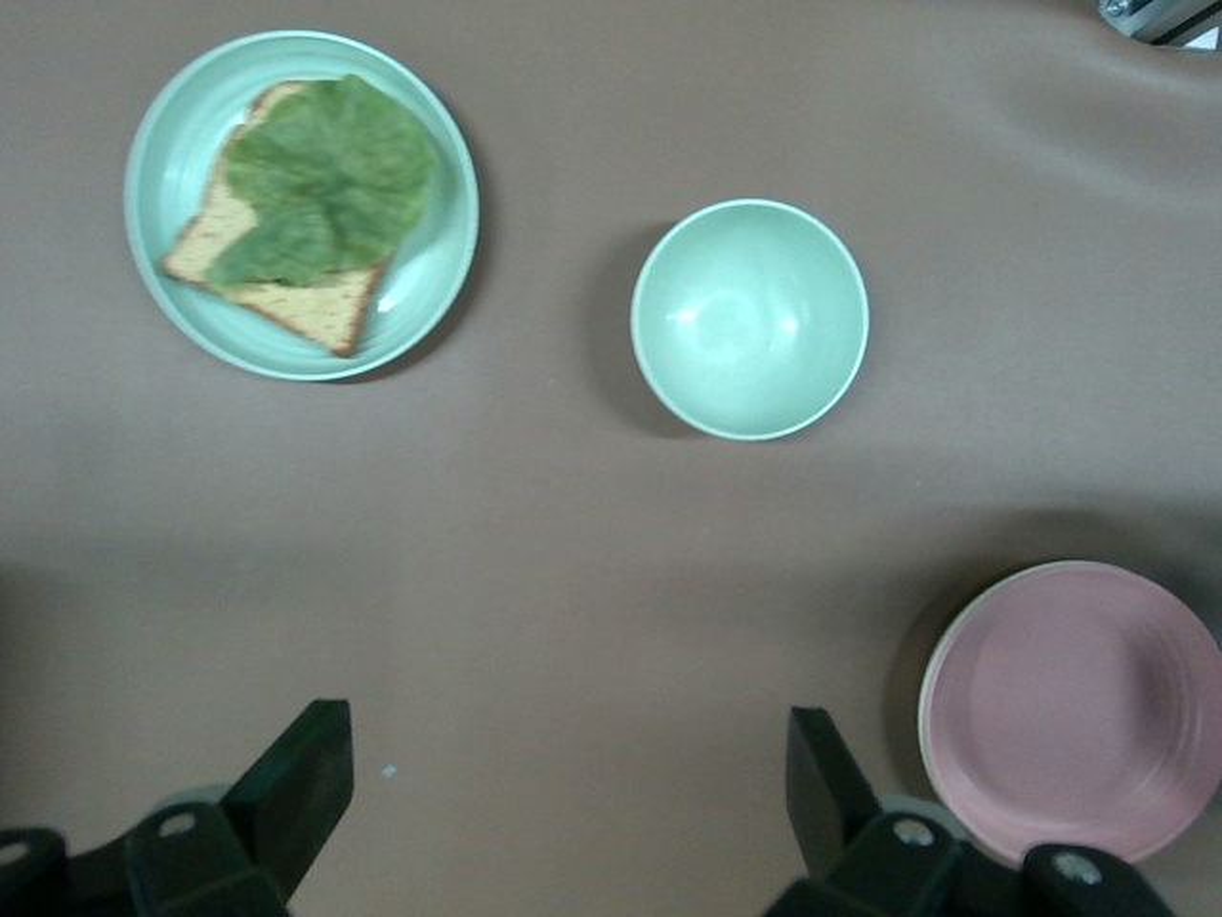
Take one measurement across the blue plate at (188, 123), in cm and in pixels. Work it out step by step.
True size ≈ 20.2 cm
Edges: (125, 205), (478, 205)
Size in pixels = 478 - 125 = 353 px
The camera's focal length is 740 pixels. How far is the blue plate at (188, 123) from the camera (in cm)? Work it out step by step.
Depth = focal length · true size / size in pixels = 740 · 20.2 / 353 = 42.3 cm
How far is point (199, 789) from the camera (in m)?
0.472
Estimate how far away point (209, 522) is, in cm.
46.1
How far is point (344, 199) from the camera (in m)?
0.421
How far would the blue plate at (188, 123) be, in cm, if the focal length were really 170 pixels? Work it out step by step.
Depth = focal length · true size / size in pixels = 170 · 20.2 / 353 = 9.7 cm
